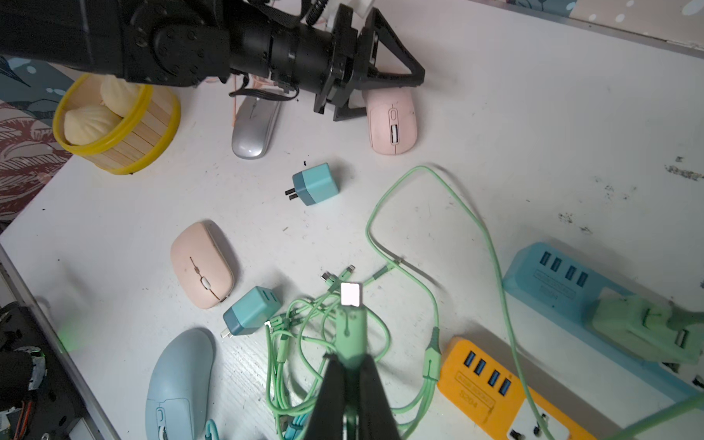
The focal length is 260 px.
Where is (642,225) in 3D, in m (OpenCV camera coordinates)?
(0.288, 0.005, 0.261)

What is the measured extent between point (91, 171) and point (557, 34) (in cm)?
73.3

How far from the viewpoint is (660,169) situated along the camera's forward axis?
27.3cm

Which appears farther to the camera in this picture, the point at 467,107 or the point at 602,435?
the point at 467,107

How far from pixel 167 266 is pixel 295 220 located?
0.613 ft

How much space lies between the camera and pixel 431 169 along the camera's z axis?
322mm

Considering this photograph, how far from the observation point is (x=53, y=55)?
0.157 m

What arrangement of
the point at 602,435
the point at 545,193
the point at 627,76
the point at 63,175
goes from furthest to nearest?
the point at 63,175 → the point at 627,76 → the point at 545,193 → the point at 602,435

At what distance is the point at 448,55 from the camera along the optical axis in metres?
0.369

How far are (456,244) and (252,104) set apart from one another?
332 millimetres

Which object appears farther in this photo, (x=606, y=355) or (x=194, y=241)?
(x=194, y=241)

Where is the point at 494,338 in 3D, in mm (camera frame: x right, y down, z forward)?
(138, 107, 256)

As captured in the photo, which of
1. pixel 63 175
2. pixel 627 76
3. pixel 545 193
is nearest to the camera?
pixel 545 193

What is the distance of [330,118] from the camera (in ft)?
1.233

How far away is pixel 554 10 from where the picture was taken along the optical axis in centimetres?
37.9

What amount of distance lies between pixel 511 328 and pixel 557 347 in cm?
4.0

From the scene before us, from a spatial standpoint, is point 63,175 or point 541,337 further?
point 63,175

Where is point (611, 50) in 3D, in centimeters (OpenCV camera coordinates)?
(32.2, -19.6, 32.5)

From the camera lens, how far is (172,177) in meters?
0.399

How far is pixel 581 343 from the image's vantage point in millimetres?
242

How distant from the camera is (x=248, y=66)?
0.250m

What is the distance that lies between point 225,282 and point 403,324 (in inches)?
8.28

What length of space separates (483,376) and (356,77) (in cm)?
27.0
